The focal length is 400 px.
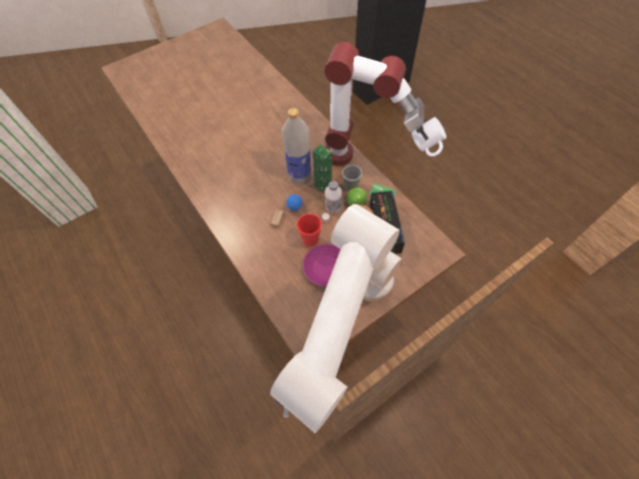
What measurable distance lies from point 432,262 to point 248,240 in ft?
2.03

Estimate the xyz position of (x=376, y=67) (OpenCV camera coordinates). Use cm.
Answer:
(17.0, -50.9, 117.7)

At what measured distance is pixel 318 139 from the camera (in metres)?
1.57

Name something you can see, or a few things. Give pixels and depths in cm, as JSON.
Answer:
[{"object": "bottle", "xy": [332, 198], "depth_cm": 132.2}, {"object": "box", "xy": [321, 168], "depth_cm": 132.7}, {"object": "cup", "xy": [310, 227], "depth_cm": 133.4}, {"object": "mug", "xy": [432, 135], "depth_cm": 127.6}]

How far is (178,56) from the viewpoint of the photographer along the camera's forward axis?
1.85 m

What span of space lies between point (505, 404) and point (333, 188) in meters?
1.40

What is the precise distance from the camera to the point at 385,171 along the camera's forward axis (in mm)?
2607

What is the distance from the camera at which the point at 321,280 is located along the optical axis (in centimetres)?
126.2

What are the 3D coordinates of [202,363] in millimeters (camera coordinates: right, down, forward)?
(-596, 631, 2023)

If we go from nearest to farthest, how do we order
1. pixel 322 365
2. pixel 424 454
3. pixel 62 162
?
pixel 322 365 < pixel 424 454 < pixel 62 162

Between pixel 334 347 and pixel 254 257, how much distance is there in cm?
62.1

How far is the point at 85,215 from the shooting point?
2.49m

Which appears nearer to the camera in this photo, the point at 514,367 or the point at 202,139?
the point at 202,139

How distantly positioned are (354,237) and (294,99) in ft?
3.47

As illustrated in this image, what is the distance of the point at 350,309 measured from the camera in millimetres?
795

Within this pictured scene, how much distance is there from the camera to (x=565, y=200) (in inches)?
96.81

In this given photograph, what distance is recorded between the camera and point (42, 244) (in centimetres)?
239.4

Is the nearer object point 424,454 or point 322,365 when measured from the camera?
point 322,365
